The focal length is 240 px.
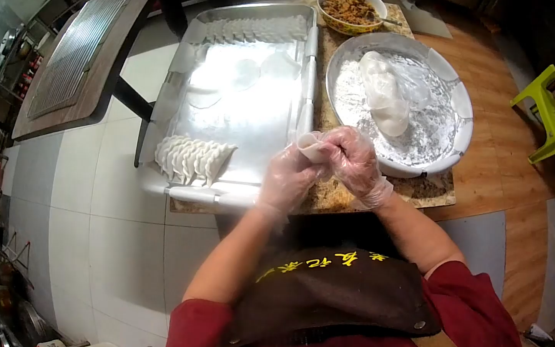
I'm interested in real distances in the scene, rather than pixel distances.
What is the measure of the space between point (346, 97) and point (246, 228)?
36.3 centimetres

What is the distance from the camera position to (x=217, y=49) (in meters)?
0.620

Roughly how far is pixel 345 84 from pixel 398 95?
0.423 ft

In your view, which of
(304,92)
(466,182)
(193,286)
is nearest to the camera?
(193,286)

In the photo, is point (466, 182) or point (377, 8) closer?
point (377, 8)

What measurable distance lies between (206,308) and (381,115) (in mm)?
493

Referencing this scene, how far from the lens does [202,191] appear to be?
0.482 m

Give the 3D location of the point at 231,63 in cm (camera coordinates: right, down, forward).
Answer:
(-12.7, -30.2, 59.5)

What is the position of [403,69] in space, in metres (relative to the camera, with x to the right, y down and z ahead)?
(0.335, -0.277, 0.520)

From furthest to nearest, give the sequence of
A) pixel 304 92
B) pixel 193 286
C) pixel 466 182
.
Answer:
pixel 466 182 → pixel 304 92 → pixel 193 286

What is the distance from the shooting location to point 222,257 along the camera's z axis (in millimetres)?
337

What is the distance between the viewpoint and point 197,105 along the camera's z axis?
22.83 inches

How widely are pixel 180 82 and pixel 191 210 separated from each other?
1.169 feet

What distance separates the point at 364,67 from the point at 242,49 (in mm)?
343

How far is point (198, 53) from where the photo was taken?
596 millimetres

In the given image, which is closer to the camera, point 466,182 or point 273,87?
point 273,87

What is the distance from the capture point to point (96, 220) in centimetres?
104.3

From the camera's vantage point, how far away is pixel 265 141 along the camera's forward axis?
54.0cm

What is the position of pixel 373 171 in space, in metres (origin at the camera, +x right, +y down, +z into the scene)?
(0.144, -0.002, 0.335)

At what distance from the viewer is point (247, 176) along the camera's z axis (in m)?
0.553

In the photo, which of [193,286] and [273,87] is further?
[273,87]

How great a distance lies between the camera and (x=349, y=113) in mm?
497

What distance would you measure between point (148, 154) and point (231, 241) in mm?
346
